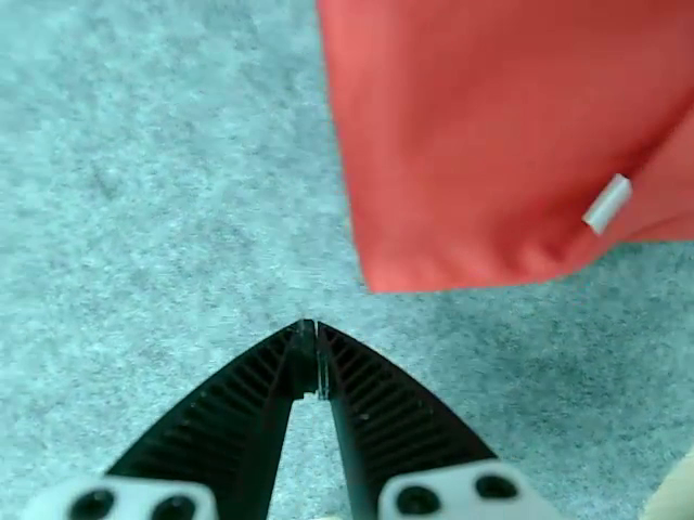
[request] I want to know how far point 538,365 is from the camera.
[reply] ~20 cm.
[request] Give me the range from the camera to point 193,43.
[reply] ~17 cm.
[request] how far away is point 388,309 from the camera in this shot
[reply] ~19 cm.
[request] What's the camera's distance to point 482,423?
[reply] ~21 cm.
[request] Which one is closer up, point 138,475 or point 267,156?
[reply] Point 138,475.
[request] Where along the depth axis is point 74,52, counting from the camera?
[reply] ~17 cm.
